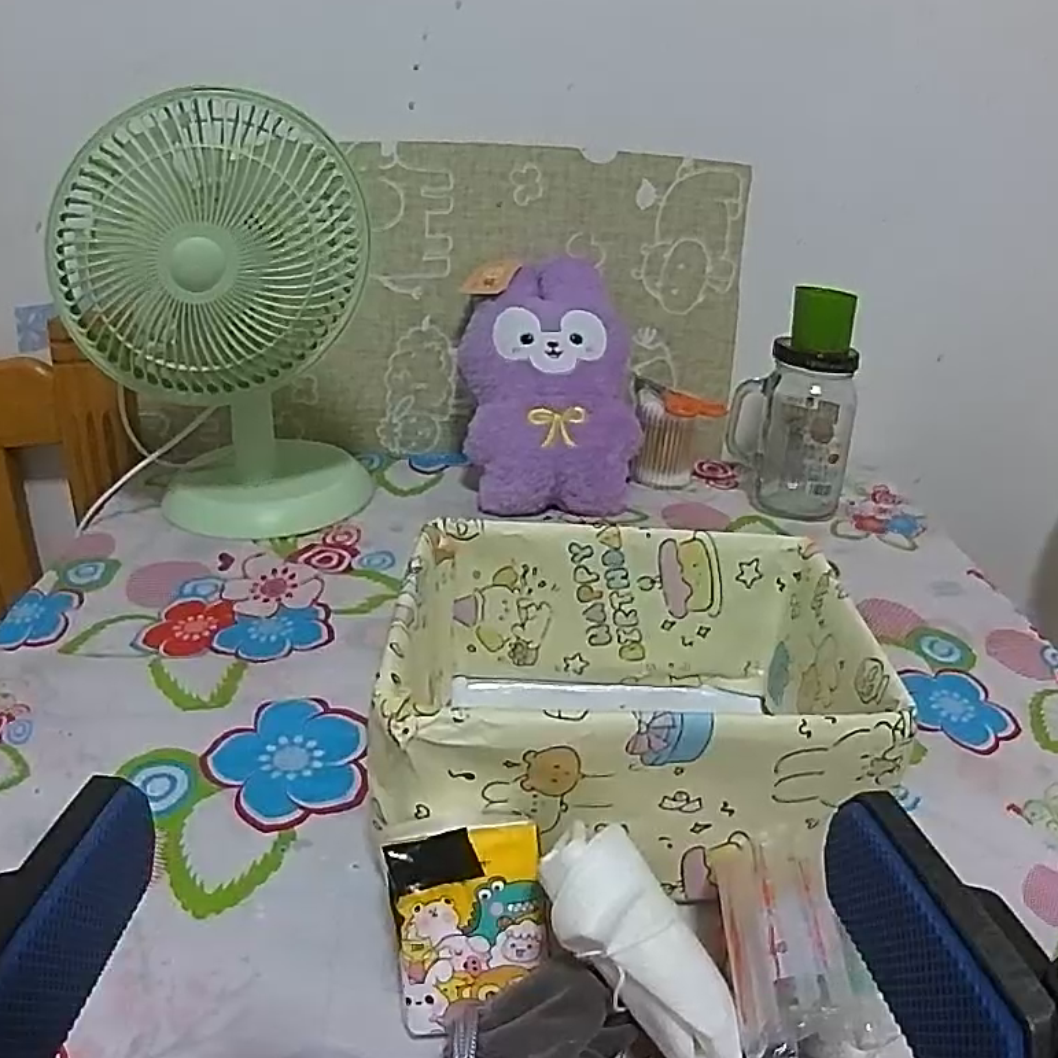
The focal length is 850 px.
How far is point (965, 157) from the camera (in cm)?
66.3
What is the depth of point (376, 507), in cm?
66.3
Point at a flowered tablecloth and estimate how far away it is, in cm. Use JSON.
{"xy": [228, 972], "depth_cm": 27.9}
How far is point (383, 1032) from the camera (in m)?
0.260
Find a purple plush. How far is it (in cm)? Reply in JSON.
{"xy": [553, 393], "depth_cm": 64.0}
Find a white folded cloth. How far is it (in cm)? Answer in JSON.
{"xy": [645, 939], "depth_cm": 22.0}
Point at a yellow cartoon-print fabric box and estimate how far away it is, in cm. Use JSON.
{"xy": [638, 673], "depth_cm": 42.7}
